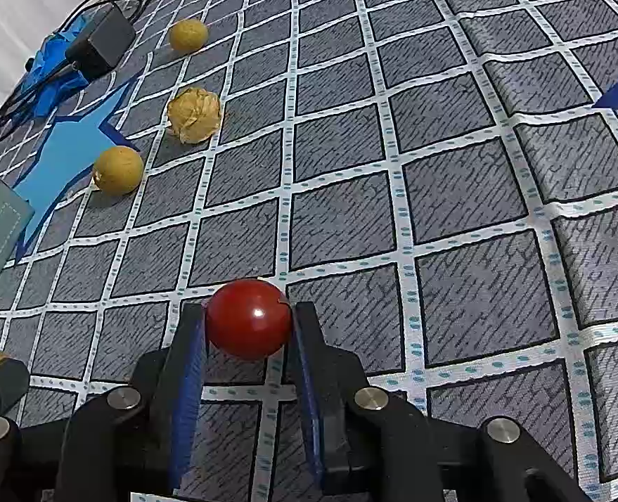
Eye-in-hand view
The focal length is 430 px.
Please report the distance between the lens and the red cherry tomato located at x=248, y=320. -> About 11.0 centimeters
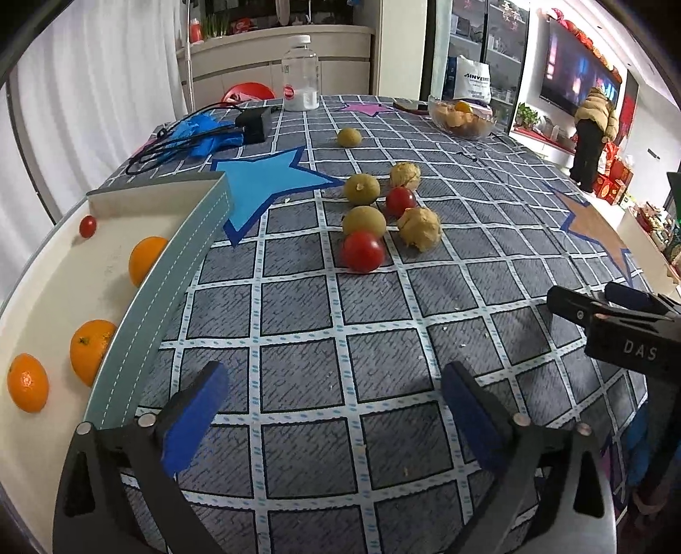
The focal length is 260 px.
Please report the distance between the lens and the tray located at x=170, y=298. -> About 12.6 centimeters
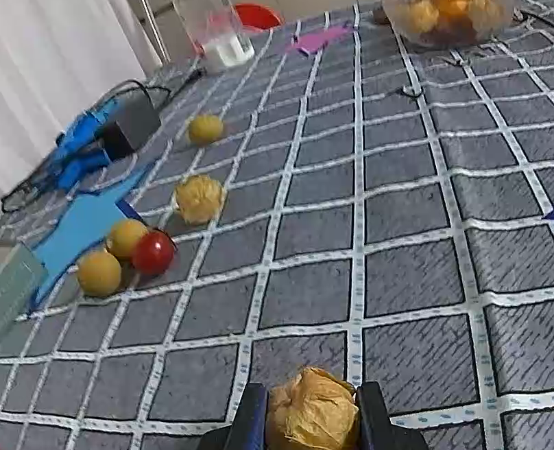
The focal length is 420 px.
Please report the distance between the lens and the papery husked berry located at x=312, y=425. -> About 9.5 centimeters
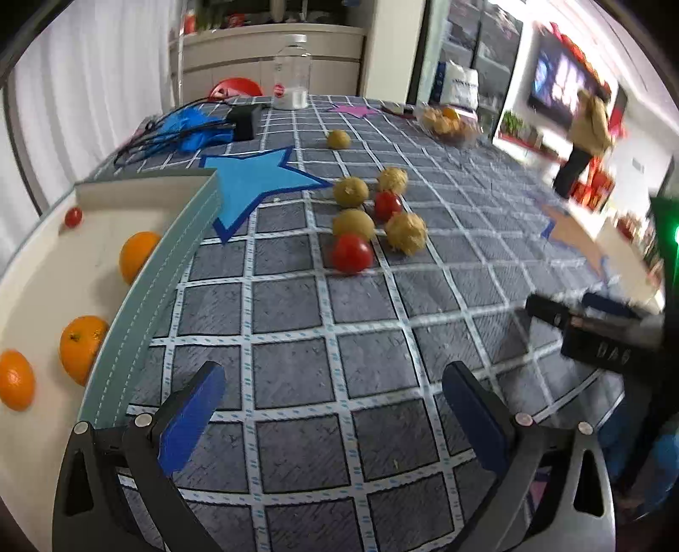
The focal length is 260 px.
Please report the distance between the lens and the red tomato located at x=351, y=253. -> About 14.5 centimeters
